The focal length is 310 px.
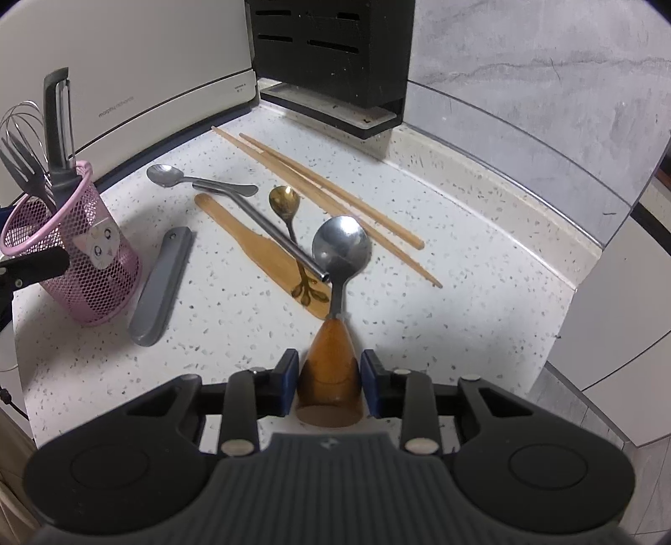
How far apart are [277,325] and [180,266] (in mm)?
92

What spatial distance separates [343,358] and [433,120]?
22.4cm

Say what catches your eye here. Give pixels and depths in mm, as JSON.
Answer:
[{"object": "speckled countertop", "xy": [482, 268], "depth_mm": 222}, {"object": "smaller steel spoon", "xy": [168, 175], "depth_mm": 287}, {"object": "wooden spatula", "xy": [260, 247], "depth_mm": 234}, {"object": "black knife block", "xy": [331, 55], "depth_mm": 209}, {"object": "gold spoon", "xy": [285, 201], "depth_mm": 253}, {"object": "grey case", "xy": [162, 285], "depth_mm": 204}]

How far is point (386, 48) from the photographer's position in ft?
0.627

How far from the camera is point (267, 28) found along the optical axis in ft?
0.756

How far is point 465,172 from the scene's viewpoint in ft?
0.782

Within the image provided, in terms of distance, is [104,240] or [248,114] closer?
[104,240]

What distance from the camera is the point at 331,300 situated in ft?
0.664

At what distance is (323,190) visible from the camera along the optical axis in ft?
0.906

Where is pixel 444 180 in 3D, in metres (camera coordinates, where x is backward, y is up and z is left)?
(-0.261, 0.093, -0.103)

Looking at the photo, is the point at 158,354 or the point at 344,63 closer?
the point at 158,354

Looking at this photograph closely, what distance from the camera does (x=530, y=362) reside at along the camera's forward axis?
0.178 m

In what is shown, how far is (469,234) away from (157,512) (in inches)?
10.42

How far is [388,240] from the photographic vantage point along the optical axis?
0.783ft

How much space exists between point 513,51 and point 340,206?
18.9 centimetres

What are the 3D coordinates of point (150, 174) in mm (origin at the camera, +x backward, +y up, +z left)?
(-283, 116, 193)

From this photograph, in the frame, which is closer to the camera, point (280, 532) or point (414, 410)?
point (280, 532)

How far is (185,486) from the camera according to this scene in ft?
0.136
